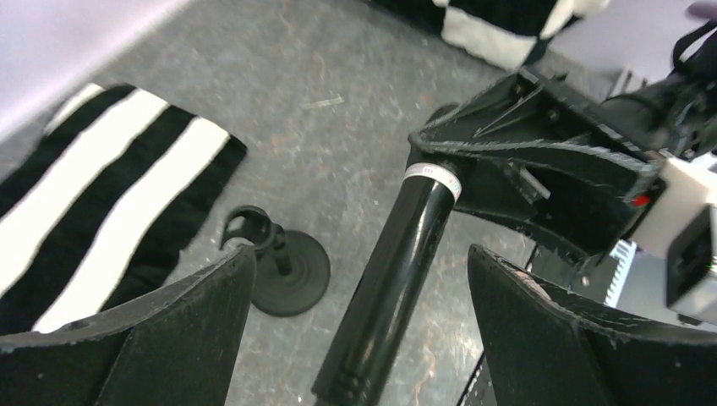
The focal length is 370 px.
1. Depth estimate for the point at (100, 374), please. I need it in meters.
Its depth is about 0.061 m.
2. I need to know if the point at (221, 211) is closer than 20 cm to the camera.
no
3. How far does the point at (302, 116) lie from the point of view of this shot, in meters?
I'd say 0.570 m.
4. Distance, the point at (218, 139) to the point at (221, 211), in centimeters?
approx 10.1 cm
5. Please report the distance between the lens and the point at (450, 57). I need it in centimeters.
The point at (450, 57) sits about 65.0 cm away.
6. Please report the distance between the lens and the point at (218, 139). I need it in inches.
Estimated at 19.9 in.
